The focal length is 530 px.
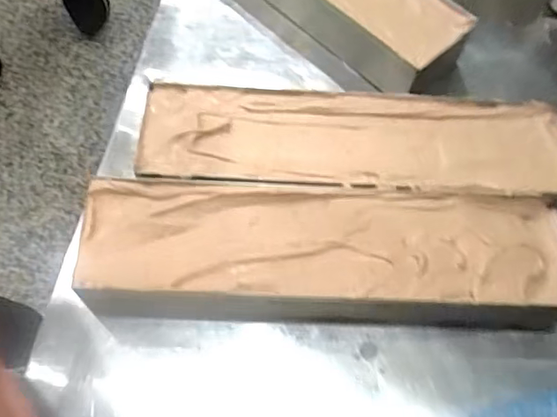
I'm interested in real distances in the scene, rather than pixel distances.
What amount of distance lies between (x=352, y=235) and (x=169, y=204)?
0.509 feet

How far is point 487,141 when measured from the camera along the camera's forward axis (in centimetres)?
51.0

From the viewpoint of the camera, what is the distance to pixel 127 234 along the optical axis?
0.436 metres

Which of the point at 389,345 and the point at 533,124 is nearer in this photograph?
the point at 389,345

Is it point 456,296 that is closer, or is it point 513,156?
point 456,296

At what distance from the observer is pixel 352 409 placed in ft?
1.458

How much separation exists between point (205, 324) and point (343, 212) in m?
0.152

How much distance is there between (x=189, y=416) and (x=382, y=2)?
45.1cm

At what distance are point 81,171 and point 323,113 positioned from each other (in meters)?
1.116

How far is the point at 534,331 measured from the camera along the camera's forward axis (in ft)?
1.573

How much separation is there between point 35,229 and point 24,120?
37.0 centimetres

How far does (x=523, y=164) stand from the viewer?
0.505 metres

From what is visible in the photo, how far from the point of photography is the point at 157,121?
48.4cm

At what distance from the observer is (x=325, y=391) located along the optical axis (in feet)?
1.474

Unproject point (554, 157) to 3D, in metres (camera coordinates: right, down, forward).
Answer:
(0.257, -0.048, 0.509)

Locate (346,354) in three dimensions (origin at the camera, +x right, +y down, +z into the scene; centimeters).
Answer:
(5.8, 12.5, 45.7)

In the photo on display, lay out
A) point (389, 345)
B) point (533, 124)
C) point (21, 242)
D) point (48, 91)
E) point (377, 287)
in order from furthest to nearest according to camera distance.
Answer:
point (48, 91) > point (21, 242) > point (533, 124) > point (389, 345) > point (377, 287)

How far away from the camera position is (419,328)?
0.473m

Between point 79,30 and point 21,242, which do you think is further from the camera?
point 79,30

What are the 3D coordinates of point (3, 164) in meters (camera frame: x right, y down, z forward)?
(-0.754, -0.119, 1.436)

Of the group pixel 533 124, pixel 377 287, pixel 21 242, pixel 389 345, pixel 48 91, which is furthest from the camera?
pixel 48 91

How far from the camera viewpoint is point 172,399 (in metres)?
0.440

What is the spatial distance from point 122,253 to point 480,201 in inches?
12.09
